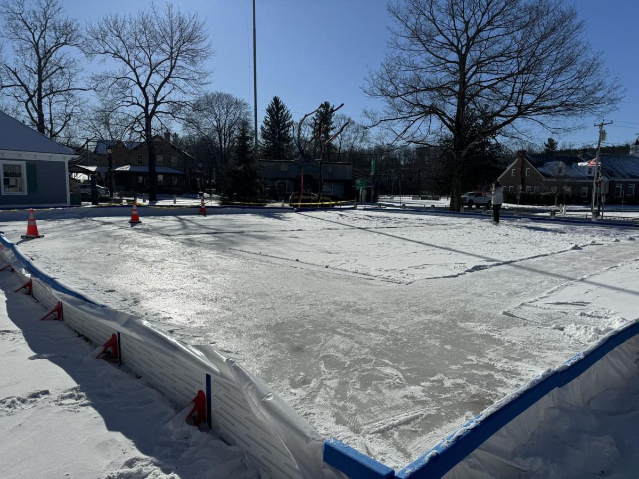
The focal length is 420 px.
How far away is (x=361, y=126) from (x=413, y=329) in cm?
2627

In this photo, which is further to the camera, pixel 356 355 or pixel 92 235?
pixel 92 235

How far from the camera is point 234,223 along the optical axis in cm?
1521

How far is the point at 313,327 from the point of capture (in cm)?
426

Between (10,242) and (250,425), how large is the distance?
7501mm

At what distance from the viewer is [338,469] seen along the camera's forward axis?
1.76m

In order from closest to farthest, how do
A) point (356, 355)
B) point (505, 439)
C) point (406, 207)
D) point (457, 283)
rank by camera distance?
point (505, 439) < point (356, 355) < point (457, 283) < point (406, 207)

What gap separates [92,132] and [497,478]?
40.5m

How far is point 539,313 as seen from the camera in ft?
15.5

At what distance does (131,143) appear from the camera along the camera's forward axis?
3931cm

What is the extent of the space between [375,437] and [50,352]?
3.17m

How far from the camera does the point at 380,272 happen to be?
22.7 ft

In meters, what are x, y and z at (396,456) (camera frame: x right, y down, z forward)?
(0.41, 1.15, 2.21)

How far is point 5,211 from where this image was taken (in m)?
17.5

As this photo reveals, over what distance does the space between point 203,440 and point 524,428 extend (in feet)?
6.21

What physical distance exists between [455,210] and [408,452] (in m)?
27.2

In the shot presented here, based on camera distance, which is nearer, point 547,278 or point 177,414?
point 177,414

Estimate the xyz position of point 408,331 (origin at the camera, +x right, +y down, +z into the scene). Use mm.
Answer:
(876, 907, 4148)

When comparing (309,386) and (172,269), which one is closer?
(309,386)

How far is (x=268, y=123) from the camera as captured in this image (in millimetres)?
65000

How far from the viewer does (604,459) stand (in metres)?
2.41

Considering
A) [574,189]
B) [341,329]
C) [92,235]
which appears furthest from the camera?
[574,189]

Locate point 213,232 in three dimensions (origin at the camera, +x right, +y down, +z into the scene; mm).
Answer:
(-3087, -210, 12266)
